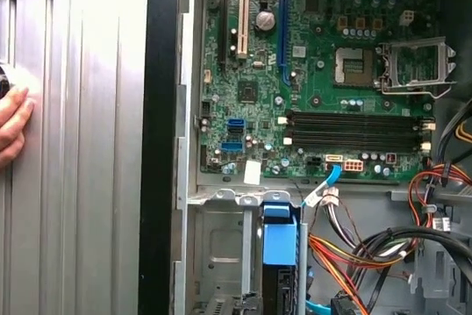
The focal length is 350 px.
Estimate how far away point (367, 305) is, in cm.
36.3
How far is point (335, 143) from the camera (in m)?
0.358
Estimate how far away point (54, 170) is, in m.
0.377
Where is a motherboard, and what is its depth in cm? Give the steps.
Position in the image: (327, 61)
Endpoints: (202, 75), (446, 75)
Apparent size = 446 - 202 = 244 px
Real size: about 24.5 cm
Depth = focal length * real size / apparent size = 350 * 24.5 / 244 = 35.1 cm
